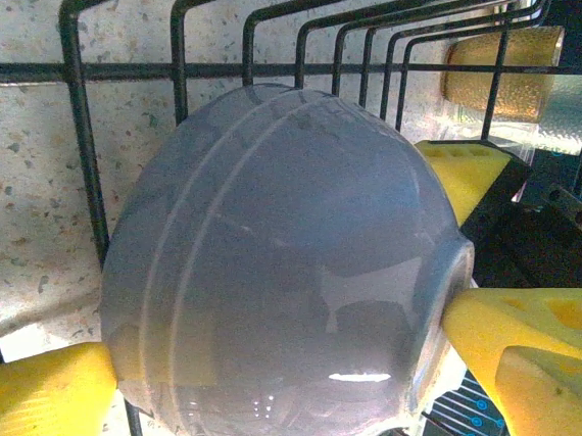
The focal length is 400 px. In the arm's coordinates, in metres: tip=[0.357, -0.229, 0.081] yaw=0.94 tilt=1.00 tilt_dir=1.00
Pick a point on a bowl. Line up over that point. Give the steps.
Bowl: pixel (278, 273)
Spot straight below the gripper: (303, 367)
Error right in the image ≈ -0.006 m
Error up in the image ≈ 0.028 m
Image right, in the arm's axes = (cos(yaw), sin(yaw)) = (cos(0.94), sin(0.94)) = (0.590, 0.808)
Image up, in the arm's axes = (-sin(yaw), cos(yaw)) = (-0.808, 0.590)
Move = error right * image right + error up * image up = -0.006 * (0.590, 0.808) + 0.028 * (-0.808, 0.590) = (-0.026, 0.012) m
New position = tip + move = (0.357, -0.229) + (-0.026, 0.012) = (0.331, -0.217) m
Length of the move = sqrt((-0.026)^2 + 0.012^2) = 0.029 m
Lined up before the move (within 0.02 m)? 0.029 >= 0.02, so no
